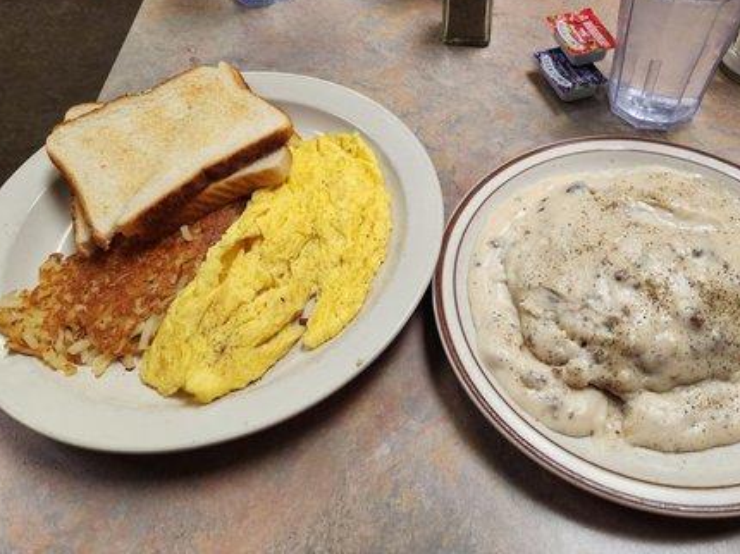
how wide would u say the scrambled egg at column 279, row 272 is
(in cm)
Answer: Looks like 8.1cm.
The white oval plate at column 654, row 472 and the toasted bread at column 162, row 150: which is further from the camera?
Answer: The toasted bread is more distant.
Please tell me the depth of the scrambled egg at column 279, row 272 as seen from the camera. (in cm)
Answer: Its depth is about 50.6cm.
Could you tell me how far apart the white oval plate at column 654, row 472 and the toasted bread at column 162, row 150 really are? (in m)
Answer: 0.337m
